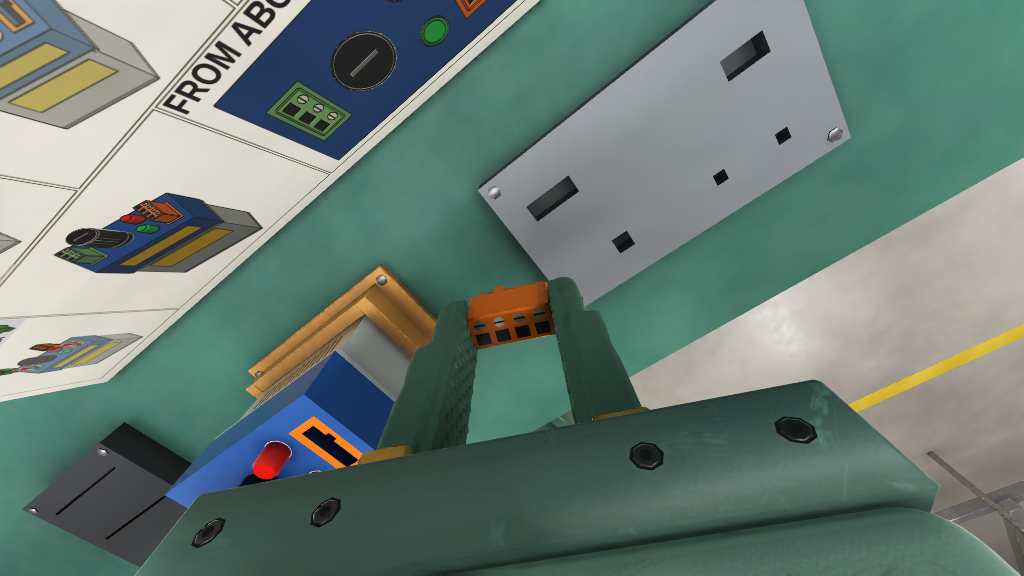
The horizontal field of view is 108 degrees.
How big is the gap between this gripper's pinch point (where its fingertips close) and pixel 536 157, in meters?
0.105

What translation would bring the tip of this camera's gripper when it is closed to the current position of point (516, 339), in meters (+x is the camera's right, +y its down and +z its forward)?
(0.002, 0.010, -0.009)

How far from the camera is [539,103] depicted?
0.217 m

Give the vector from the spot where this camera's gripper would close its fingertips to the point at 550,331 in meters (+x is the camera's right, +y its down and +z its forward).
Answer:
(0.014, 0.007, -0.011)

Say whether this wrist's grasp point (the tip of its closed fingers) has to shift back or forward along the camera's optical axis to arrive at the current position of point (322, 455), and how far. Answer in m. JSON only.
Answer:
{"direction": "forward", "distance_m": 0.034}

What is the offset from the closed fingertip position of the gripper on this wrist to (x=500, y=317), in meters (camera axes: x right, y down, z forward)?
(-0.004, 0.002, -0.013)

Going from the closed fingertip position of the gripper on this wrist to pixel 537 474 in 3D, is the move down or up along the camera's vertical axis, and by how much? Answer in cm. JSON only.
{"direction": "down", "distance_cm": 1.9}

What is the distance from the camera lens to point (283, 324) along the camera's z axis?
27.9 centimetres

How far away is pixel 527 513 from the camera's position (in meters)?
0.052

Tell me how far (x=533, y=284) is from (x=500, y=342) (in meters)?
0.027

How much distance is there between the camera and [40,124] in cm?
12.5

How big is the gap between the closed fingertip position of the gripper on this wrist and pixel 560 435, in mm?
92

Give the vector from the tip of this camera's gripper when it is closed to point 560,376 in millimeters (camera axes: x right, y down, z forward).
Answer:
(39, 61, 149)

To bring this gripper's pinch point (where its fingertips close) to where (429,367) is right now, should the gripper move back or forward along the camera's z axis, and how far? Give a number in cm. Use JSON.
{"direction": "back", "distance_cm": 4.1}

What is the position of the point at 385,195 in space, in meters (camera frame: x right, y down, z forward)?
(-0.080, -0.058, 0.239)

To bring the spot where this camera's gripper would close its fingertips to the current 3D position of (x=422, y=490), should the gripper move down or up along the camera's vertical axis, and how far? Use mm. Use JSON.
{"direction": "down", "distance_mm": 22}

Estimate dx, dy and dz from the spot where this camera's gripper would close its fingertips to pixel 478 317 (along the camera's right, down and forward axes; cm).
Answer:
(-1.2, 0.2, -1.2)

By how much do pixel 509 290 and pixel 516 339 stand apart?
0.84 inches

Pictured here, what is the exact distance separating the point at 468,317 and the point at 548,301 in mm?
30

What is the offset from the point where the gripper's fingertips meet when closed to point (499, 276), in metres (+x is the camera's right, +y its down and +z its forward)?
(-0.009, -0.017, 0.111)
